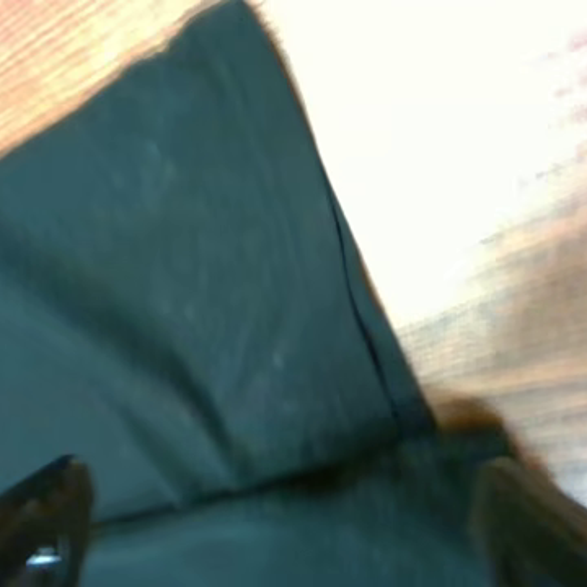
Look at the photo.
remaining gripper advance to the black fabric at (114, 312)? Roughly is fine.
11 centimetres
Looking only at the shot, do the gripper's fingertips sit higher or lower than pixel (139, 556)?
higher
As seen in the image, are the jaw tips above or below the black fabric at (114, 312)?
below
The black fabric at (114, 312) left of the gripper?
yes
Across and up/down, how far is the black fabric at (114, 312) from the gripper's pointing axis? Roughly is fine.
left 7 centimetres, then down 2 centimetres
